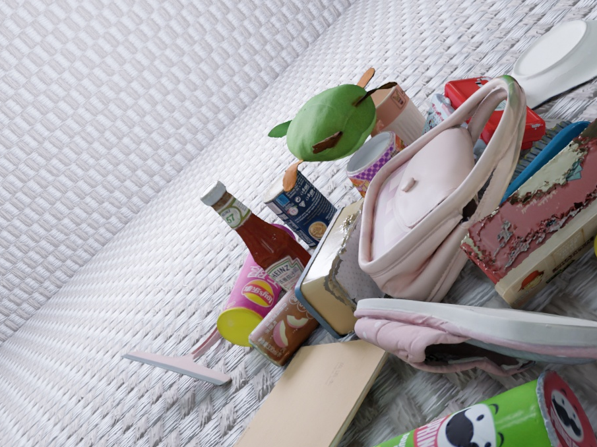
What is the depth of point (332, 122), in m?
0.82
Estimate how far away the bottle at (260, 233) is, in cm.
78.9
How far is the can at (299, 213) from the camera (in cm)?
94.9
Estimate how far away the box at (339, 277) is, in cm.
70.4
